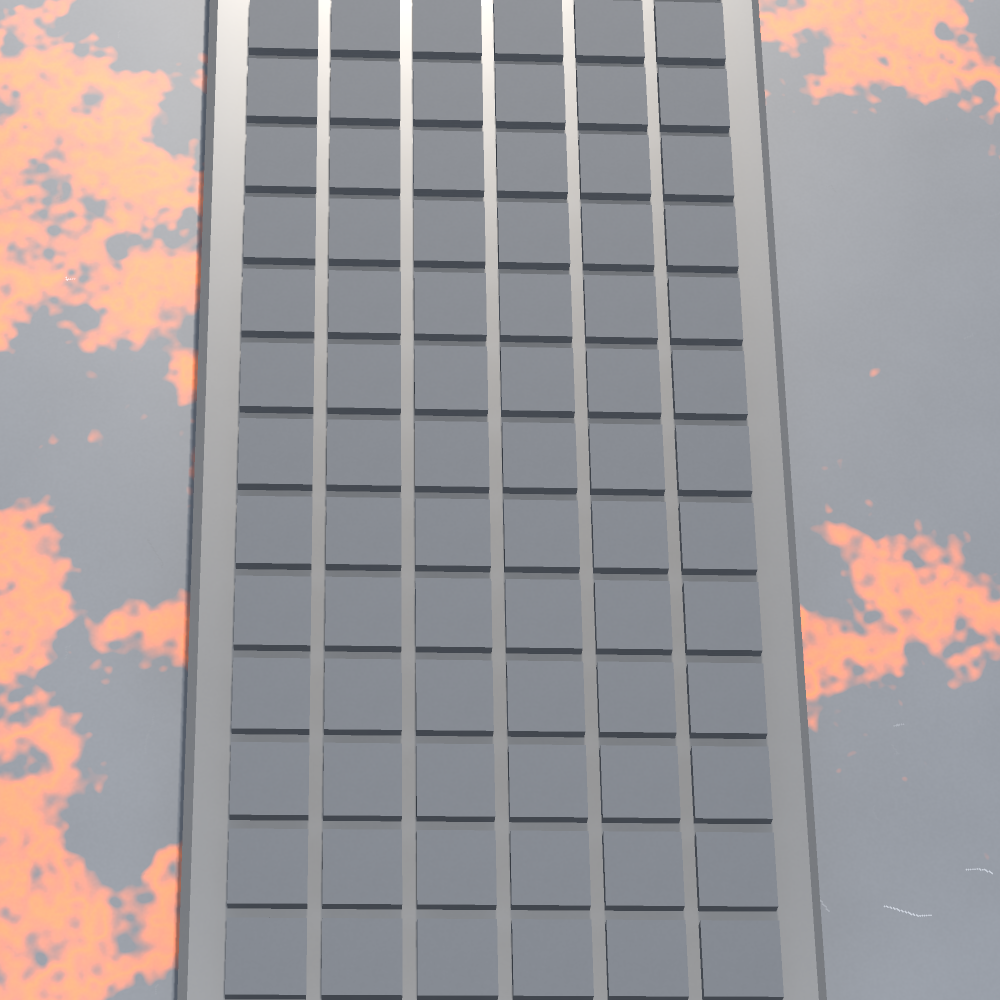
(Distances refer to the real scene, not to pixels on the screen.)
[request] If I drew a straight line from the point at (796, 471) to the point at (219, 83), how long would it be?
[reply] 16.0 centimeters
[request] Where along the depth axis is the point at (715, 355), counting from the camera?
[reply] 68.7 centimeters
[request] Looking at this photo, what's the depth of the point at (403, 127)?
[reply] 71.4 centimeters
